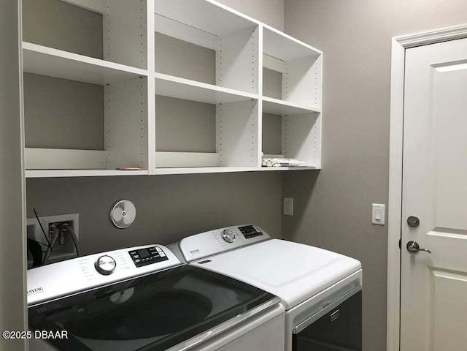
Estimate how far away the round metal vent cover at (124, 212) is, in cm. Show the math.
Endpoints: (122, 199), (122, 229)
Physical size ≈ 12.5 cm
Size in the image = 229 − 199 = 30 px
Focal length ≈ 370 px
Depth = focal length × physical size ÷ size in the image = 370 × 12.5 ÷ 30 = 154.2 cm
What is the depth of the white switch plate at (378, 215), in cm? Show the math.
Endpoints: (378, 203), (377, 225)
Physical size ≈ 12.5 cm
Size in the image = √((378 − 377)² + (225 − 203)²) = 22 px
Depth = focal length × physical size ÷ size in the image = 370 × 12.5 ÷ 22 = 210.2 cm
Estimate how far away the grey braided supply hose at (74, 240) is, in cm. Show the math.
Endpoints: (63, 223), (80, 256)
Physical size ≈ 13.5 cm
Size in the image = √((80 − 63)² + (256 − 223)²) = 37 px
Depth = focal length × physical size ÷ size in the image = 370 × 13.5 ÷ 37 = 135.0 cm
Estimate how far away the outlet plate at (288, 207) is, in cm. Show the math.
Endpoints: (288, 197), (288, 215)
Physical size ≈ 12.3 cm
Size in the image = 215 − 197 = 18 px
Depth = focal length × physical size ÷ size in the image = 370 × 12.3 ÷ 18 = 252.8 cm
